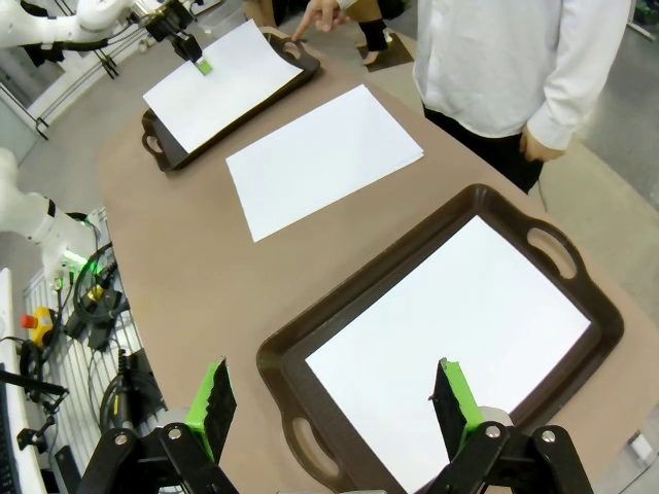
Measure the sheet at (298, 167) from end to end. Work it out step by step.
Real size: about 29.9 cm
Endpoints: (239, 198), (395, 119)
Size in pixels = sqrt((395 - 239)^2 + (198 - 119)^2) = 175 px
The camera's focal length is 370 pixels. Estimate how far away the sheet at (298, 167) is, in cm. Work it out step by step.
Depth = focal length * real size / size in pixels = 370 * 29.9 / 175 = 63.2 cm
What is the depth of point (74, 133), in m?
2.875
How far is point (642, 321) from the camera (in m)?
0.354
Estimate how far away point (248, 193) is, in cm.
61.6
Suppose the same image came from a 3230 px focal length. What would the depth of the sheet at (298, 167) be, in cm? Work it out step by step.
Depth = focal length * real size / size in pixels = 3230 * 29.9 / 175 = 551.9 cm
